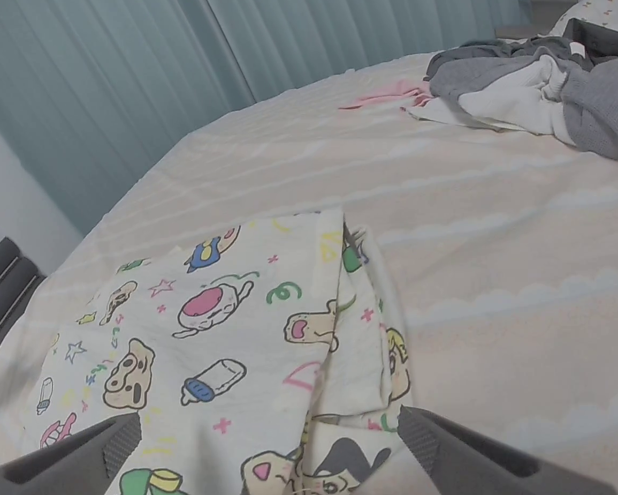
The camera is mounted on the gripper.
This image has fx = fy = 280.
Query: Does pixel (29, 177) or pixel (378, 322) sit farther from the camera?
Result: Pixel (29, 177)
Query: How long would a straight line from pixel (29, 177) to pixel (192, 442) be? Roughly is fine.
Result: ~2337 mm
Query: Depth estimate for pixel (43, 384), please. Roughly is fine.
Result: ~156 mm
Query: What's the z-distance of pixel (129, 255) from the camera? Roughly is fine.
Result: ~371 mm
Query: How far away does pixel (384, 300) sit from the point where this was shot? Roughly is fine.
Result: ~156 mm
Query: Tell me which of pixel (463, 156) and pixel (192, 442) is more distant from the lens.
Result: Pixel (463, 156)
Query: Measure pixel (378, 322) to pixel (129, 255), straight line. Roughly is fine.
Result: ~387 mm
